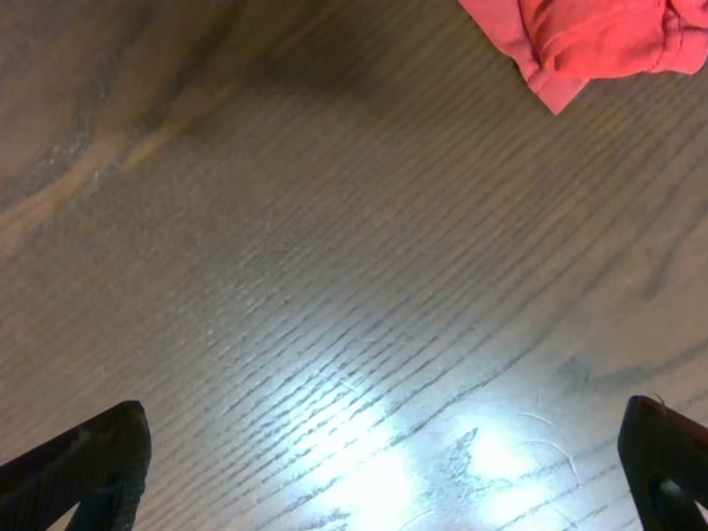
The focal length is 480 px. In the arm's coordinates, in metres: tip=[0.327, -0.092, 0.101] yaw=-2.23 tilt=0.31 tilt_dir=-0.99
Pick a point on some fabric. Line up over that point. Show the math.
Fabric: at (577, 42)
Spot straight below the gripper: (355, 309)
Offset right in the image ~ 0.086 m
Offset up in the image ~ 0.108 m
Image right, in the arm's axes = (cos(yaw), sin(yaw)) = (cos(-2.23), sin(-2.23)) = (-0.612, -0.790)
Image up, in the arm's axes = (-sin(yaw), cos(yaw)) = (0.790, -0.612)
Move = offset right * image right + offset up * image up = 0.086 * (-0.612, -0.790) + 0.108 * (0.790, -0.612) = (0.033, -0.134) m
Target = tip + move = (0.327, -0.092) + (0.033, -0.134) = (0.360, -0.226) m
Length of the move = sqrt(0.033**2 + (-0.134)**2) = 0.138 m
Lined up before moving (within 0.02 m)? 0.138 >= 0.02, so no
